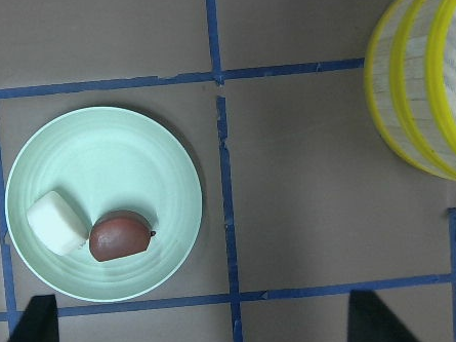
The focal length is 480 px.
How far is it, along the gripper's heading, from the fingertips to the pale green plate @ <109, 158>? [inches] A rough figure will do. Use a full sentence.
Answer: The forward distance from the fingertips along the tool axis to the pale green plate @ <109, 158> is 14 inches.
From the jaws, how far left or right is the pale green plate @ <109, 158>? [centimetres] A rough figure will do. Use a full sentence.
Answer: The side-to-side move that centers the gripper on the pale green plate @ <109, 158> is 7 centimetres left.
